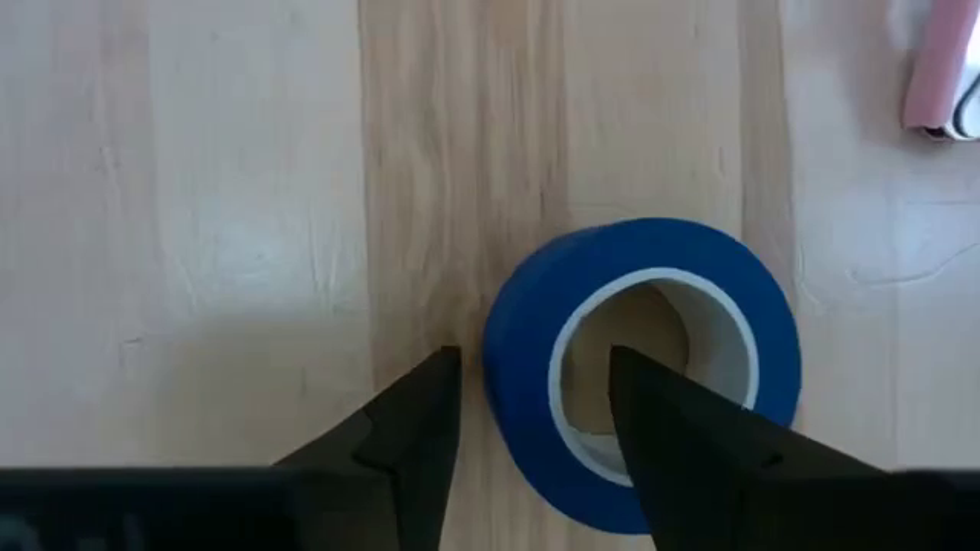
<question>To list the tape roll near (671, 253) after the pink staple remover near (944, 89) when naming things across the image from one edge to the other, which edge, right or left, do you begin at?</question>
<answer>Right</answer>
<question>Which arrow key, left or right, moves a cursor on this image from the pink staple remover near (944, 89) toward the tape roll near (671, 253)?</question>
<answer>Left</answer>
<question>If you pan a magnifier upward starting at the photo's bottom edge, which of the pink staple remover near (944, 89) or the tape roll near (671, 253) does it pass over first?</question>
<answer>The tape roll</answer>
